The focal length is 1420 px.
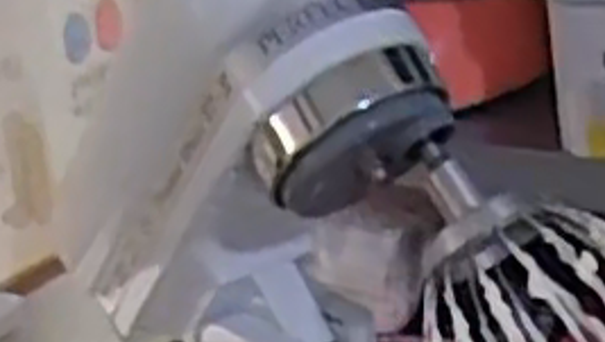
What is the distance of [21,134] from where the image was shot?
1.003 meters

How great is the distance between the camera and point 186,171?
2.513ft

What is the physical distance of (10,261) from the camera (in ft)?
3.220

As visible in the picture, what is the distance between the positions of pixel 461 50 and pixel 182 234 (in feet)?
0.861

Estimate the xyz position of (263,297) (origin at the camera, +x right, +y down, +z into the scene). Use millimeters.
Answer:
(-22, 71, 800)

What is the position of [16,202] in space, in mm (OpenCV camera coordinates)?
(-202, 22, 996)

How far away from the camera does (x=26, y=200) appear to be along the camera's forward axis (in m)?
1.005

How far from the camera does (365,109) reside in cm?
68.2

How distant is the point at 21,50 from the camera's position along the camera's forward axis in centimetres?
100.6

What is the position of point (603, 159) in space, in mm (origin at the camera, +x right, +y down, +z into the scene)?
(180, -6, 874)

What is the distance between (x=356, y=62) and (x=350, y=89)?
0.018 m

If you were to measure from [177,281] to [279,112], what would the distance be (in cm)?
15.7

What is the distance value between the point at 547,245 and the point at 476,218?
37 millimetres

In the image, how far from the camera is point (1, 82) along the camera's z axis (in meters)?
0.990

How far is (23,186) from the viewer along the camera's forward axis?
3.305 ft

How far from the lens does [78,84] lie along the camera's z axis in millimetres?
1012
